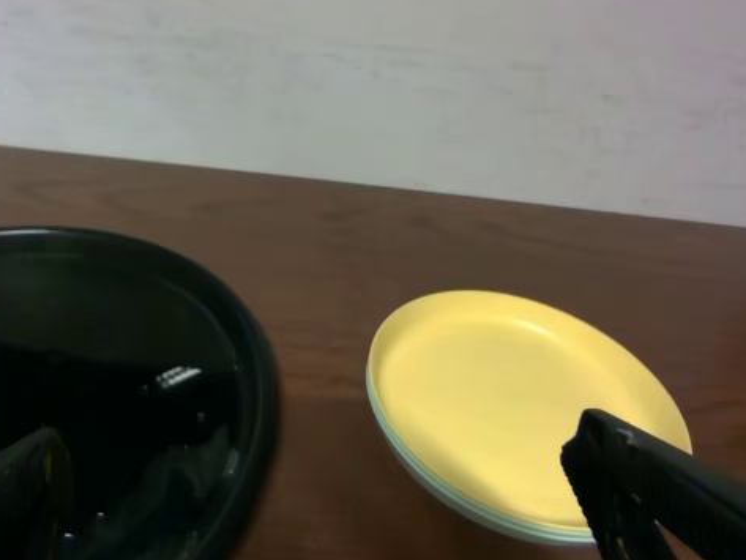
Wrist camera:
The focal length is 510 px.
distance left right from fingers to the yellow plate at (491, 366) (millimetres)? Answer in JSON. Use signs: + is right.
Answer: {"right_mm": 126}
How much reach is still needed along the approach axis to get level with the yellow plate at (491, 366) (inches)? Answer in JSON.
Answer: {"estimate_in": 8.8}
